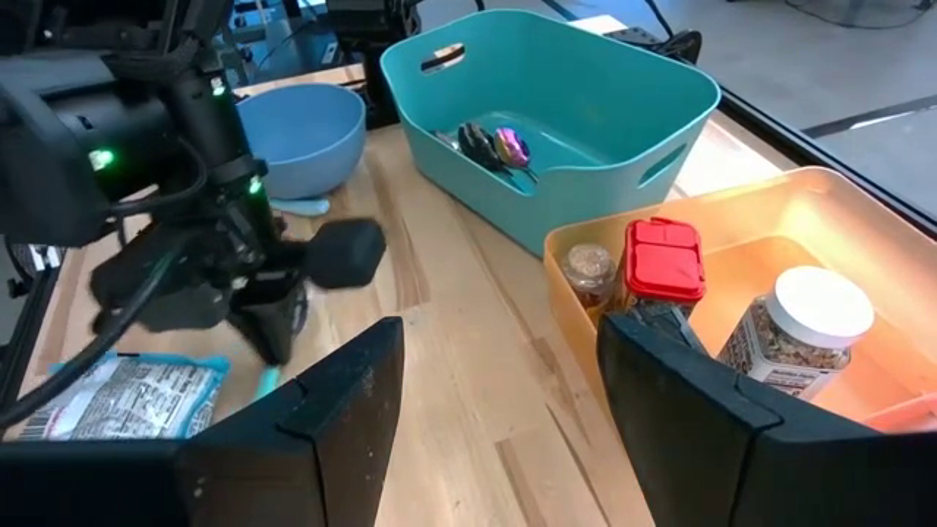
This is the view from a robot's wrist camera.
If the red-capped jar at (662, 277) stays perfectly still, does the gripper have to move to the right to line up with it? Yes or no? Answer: yes
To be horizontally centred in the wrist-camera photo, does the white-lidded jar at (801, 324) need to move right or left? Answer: left
